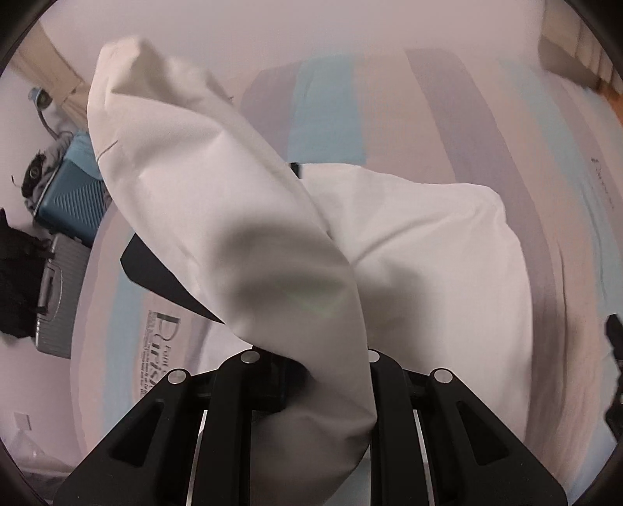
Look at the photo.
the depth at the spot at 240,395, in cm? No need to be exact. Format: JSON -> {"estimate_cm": 6}
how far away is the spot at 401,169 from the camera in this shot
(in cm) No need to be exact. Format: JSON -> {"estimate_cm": 31}
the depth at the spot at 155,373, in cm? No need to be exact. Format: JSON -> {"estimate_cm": 26}
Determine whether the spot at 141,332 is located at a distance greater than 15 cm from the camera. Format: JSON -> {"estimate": true}
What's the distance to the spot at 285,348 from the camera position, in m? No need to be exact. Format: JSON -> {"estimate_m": 0.07}
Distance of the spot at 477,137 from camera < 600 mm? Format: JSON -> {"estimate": true}
